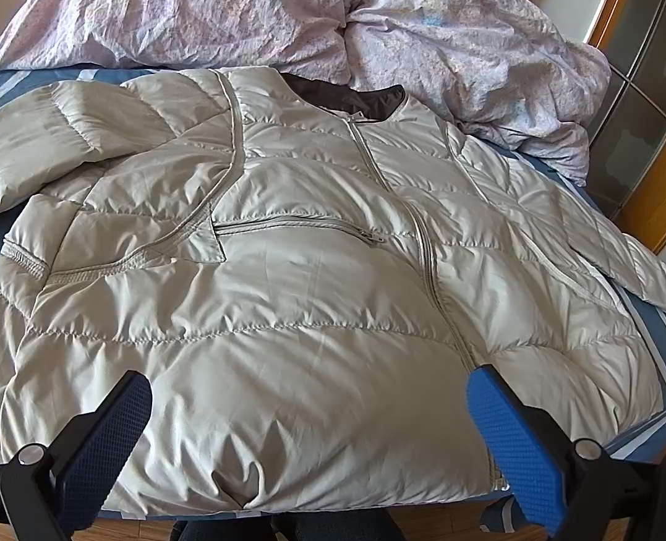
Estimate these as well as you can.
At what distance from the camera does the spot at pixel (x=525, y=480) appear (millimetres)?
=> Roughly 71mm
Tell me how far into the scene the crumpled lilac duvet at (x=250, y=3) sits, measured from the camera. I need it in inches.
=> Roughly 17.6in
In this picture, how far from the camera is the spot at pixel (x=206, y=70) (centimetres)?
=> Roughly 43.8cm
